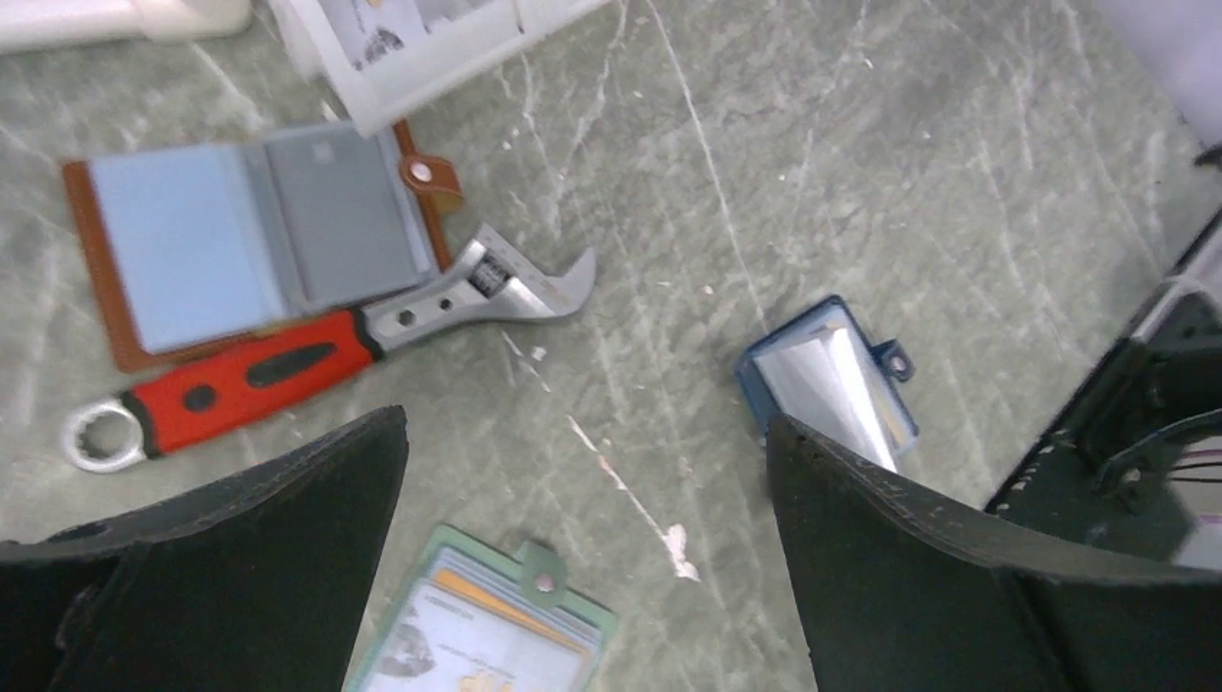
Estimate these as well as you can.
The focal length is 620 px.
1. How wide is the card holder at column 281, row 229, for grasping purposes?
roughly 3.7 inches
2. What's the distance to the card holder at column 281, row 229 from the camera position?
roughly 11.9 inches
